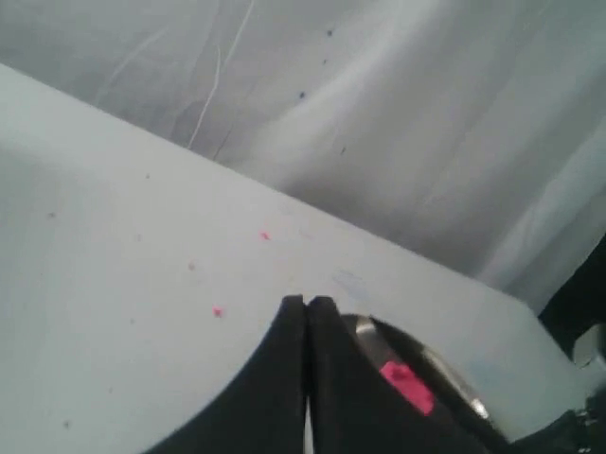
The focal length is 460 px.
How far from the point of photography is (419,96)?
80.9 cm

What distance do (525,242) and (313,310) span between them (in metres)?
1.004

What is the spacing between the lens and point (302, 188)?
87.9 cm

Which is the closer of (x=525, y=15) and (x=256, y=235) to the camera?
(x=256, y=235)

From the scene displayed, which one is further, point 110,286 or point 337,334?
point 110,286

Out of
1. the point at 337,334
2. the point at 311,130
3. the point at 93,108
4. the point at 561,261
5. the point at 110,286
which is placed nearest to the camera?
the point at 337,334

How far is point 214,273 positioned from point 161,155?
257 mm

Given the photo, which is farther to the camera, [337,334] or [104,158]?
[104,158]

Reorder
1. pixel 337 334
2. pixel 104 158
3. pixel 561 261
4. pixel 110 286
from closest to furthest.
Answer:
pixel 337 334, pixel 110 286, pixel 104 158, pixel 561 261

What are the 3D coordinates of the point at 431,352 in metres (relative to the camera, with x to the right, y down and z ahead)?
(0.166, 0.188, 0.602)

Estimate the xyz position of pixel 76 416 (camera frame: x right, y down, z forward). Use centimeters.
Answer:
(-15.0, 14.0, 31.3)

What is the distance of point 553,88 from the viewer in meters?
0.823

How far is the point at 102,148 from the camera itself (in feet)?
2.023

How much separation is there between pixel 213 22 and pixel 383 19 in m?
0.265

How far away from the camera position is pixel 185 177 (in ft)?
2.212

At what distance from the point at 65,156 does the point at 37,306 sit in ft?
0.807

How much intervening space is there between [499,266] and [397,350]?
0.540m

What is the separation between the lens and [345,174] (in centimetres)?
87.3

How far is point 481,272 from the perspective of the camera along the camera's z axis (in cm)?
102.4

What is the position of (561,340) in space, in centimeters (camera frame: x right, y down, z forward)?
(56.2, 29.0, 101.9)

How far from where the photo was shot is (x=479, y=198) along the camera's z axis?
925 mm

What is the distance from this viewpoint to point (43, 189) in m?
0.484

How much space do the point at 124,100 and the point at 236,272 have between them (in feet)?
1.332
